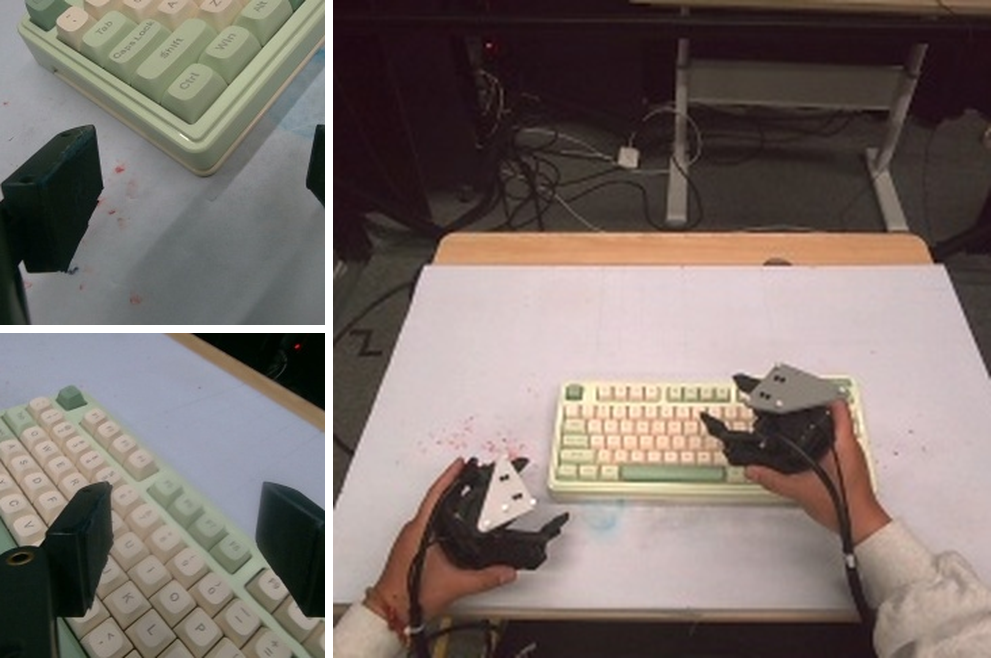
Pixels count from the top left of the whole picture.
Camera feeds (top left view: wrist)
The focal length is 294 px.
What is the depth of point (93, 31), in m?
0.138
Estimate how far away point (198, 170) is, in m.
0.124
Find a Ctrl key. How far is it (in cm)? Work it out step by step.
Position in the image: (194, 86)
Opposite edges: (175, 112), (211, 70)
Apparent size = sqrt((211 - 175)^2 + (112 - 70)^2) = 55 px
Actual size: about 2.2 cm
Distance = focal length * actual size / apparent size = 294 * 2.2 / 55 = 11.8 cm
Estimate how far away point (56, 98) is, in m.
0.174
